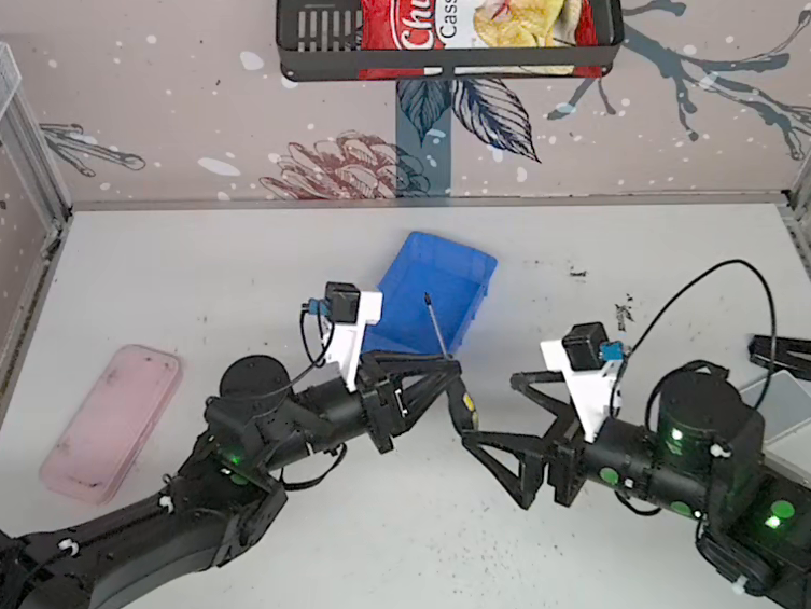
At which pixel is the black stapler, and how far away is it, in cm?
(799, 358), 102.1 cm
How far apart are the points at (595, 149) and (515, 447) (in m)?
0.70
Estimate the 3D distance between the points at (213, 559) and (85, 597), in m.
0.17
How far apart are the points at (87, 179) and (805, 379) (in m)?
1.08
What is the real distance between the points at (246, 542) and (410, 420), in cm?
17.6
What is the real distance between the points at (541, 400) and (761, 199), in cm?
72.6
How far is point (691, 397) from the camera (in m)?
0.58
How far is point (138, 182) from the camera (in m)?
1.24
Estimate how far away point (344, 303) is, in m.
0.68
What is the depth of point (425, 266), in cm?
113.8
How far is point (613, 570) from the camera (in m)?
0.87
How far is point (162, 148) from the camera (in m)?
1.21
